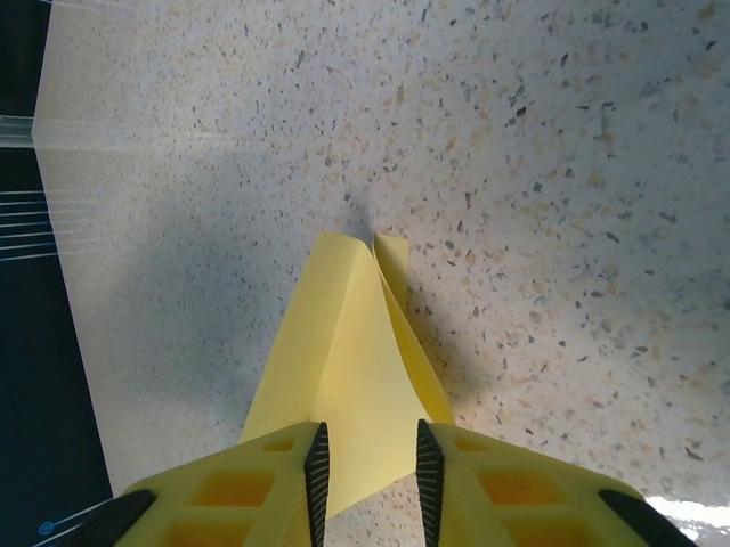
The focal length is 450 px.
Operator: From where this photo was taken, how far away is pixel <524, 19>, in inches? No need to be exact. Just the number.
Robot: 4
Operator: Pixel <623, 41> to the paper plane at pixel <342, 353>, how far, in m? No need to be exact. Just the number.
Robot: 0.11
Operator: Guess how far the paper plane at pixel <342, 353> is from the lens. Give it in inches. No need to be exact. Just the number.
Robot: 6
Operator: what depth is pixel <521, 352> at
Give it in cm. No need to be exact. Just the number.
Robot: 13
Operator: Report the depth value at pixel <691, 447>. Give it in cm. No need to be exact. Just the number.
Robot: 10
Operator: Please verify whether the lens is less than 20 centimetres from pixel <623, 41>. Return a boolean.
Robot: True
